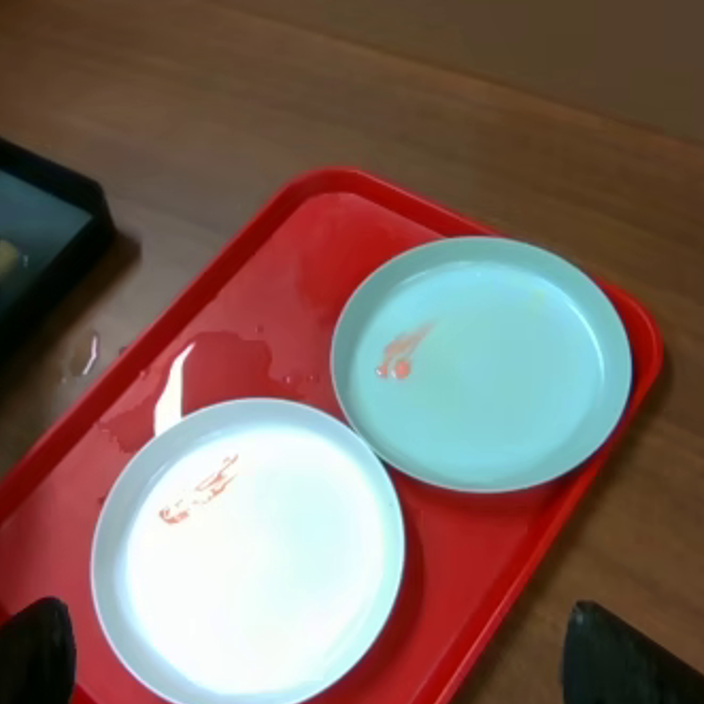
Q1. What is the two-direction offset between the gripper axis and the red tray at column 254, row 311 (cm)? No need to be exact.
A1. left: 5, then down: 9

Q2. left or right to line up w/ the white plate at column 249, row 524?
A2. left

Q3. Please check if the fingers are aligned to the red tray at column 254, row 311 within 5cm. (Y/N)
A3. N

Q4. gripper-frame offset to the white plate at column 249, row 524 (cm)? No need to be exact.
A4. left: 4, then down: 18, then forward: 27

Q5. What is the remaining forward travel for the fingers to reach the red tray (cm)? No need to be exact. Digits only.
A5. 40

